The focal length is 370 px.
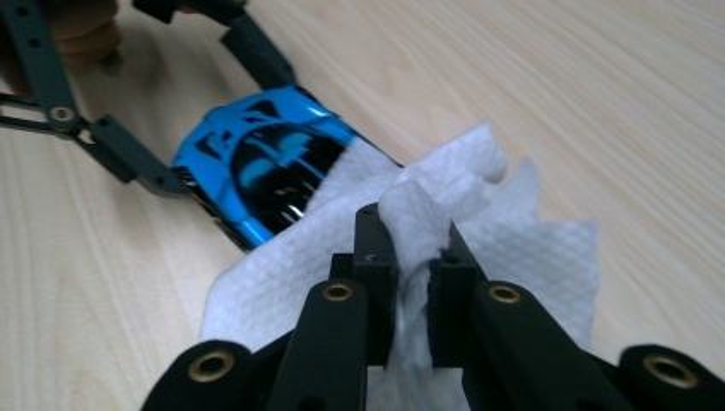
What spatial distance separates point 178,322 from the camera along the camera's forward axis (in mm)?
138

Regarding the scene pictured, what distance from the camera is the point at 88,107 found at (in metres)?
0.195

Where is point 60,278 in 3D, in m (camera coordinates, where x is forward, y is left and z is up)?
(0.148, 0.121, -0.029)

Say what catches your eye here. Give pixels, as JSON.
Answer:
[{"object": "bunched white wipe", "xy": [462, 232]}]

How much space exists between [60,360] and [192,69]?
0.153m

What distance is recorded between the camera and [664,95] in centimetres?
19.4

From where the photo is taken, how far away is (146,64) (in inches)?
8.34

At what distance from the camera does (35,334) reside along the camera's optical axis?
0.448 feet

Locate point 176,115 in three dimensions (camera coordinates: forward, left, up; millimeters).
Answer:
(191, 96, 46)

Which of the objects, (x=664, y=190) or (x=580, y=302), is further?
(x=664, y=190)

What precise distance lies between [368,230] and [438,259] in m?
0.019

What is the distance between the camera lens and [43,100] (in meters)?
0.124

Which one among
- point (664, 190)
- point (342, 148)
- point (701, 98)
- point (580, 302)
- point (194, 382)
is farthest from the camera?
point (701, 98)

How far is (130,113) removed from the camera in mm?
192

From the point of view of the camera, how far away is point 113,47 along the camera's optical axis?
202 millimetres

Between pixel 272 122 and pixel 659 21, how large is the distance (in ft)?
0.791

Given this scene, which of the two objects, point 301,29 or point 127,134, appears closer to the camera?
point 127,134

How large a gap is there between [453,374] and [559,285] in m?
0.060
